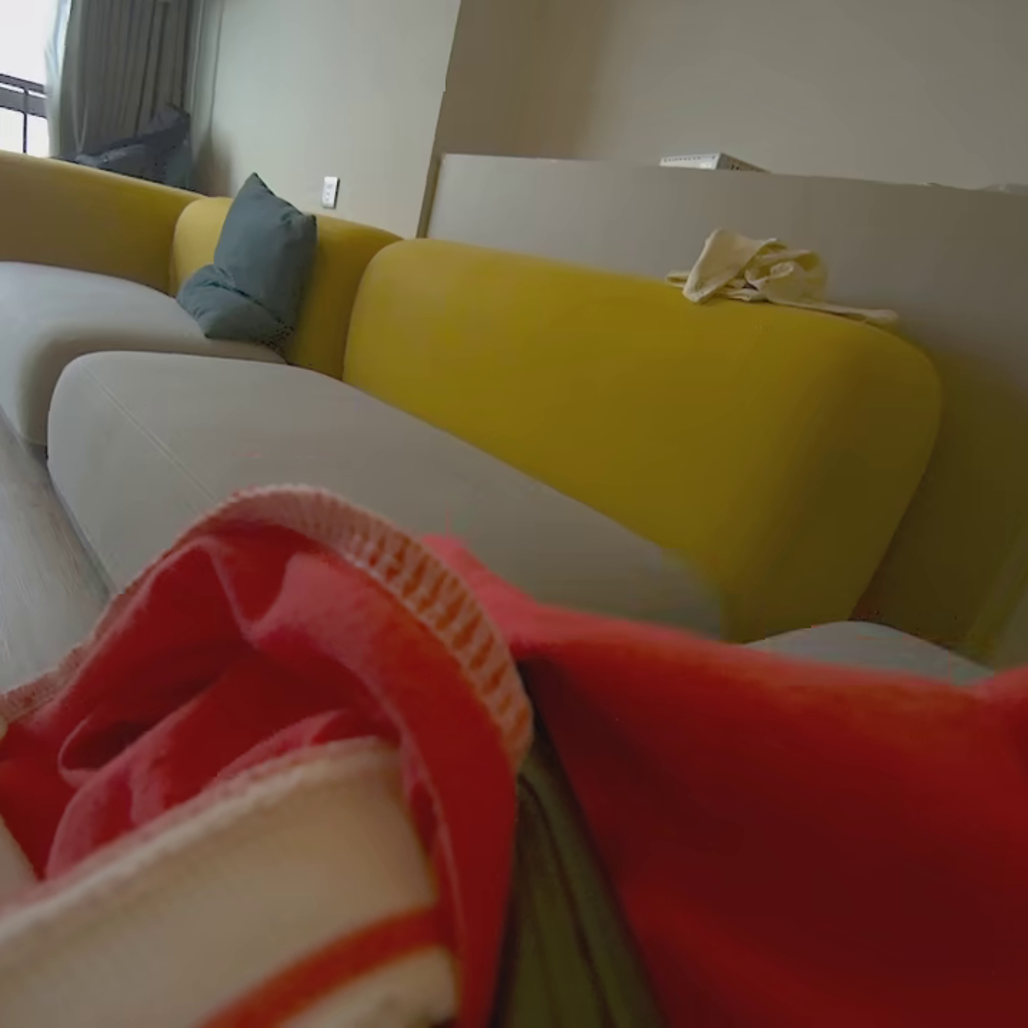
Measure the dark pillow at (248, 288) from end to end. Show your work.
Actual span ≈ 32.0 cm
Edges: (219, 338), (296, 209)
Apparent span = √((296 - 219)² + (338 - 209)²) = 150 px
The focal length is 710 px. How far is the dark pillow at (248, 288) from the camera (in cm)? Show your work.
Depth = focal length · actual span / apparent span = 710 · 32.0 / 150 = 151.5 cm
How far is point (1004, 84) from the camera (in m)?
1.07
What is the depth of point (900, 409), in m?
0.77
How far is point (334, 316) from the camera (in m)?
1.53
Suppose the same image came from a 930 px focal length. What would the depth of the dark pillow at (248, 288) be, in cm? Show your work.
Depth = focal length · actual span / apparent span = 930 · 32.0 / 150 = 198.4 cm
